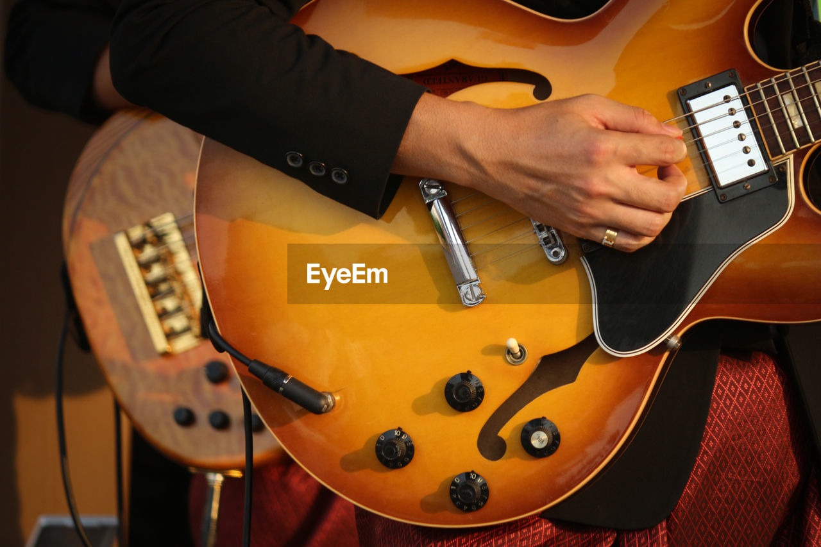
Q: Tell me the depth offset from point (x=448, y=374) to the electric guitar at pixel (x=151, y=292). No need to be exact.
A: About 17 cm.
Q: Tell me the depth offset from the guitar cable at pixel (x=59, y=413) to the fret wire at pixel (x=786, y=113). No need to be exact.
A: About -28 cm.
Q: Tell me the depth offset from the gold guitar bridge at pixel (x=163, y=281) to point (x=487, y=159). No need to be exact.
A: About -18 cm.
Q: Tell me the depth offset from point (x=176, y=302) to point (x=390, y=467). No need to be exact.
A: About -17 cm.
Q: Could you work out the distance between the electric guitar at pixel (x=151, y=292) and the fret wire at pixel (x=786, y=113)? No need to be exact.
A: About 51 cm.
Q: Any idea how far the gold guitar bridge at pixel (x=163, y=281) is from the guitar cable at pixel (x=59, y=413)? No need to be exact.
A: About 21 cm.
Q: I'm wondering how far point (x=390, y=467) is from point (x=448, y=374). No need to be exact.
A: About 7 cm.
